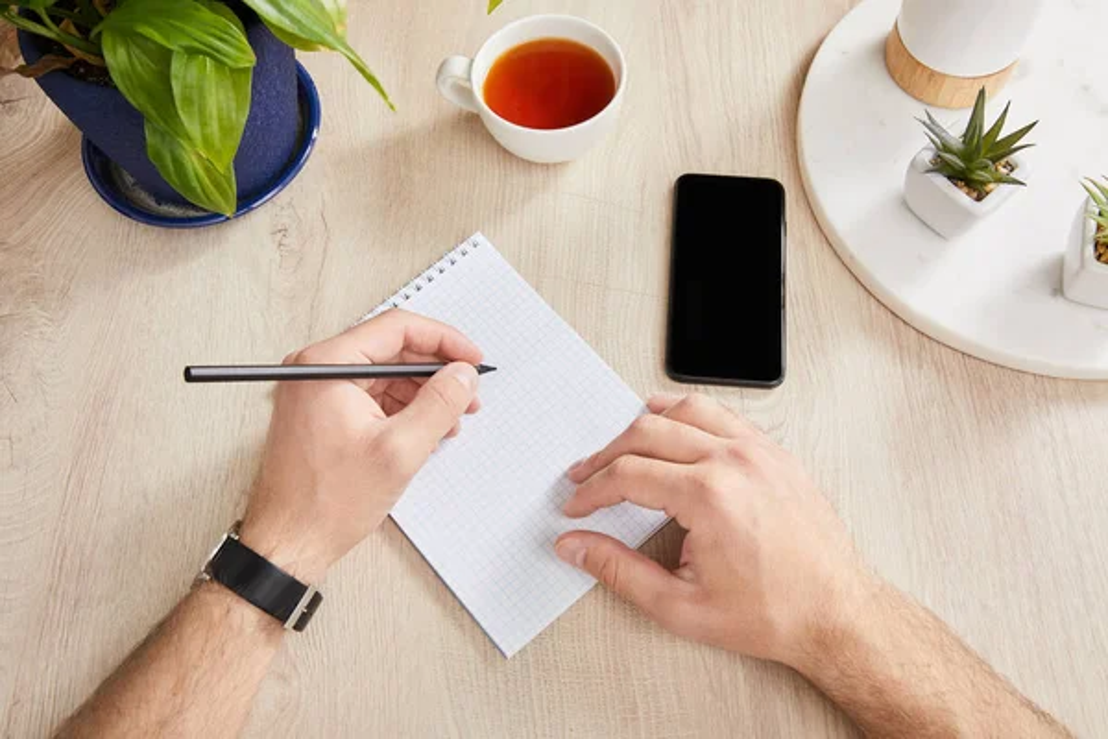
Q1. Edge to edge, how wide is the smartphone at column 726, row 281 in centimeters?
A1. My estimate is 7.3 cm.

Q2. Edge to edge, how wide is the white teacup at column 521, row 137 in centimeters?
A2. My estimate is 9.4 cm.

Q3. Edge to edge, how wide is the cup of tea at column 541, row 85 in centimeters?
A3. My estimate is 9.7 cm.

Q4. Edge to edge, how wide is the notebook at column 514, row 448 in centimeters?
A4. My estimate is 13.3 cm.

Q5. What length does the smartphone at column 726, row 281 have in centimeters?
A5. About 13.2 cm, I think.

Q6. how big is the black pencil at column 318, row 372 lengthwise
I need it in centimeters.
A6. Around 18.0 cm, longest side.

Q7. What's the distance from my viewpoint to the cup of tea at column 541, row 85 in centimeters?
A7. 84.9 cm or so.

